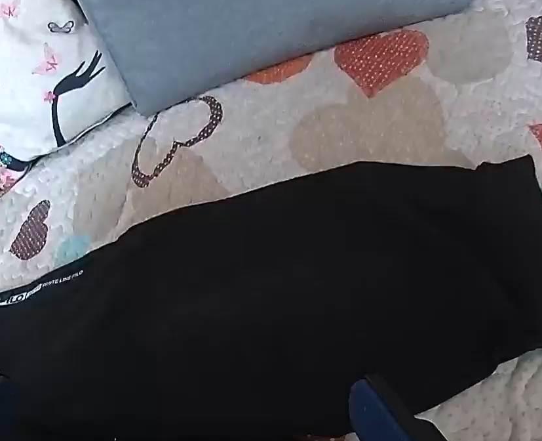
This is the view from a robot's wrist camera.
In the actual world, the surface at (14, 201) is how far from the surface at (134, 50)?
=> 10.2 in
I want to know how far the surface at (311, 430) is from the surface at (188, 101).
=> They're about 13.2 in apart.
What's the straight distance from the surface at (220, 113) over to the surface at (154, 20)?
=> About 5.0 in apart.
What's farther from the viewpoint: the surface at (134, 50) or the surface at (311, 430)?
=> The more distant is the surface at (134, 50).
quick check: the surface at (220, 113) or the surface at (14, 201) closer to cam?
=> the surface at (220, 113)
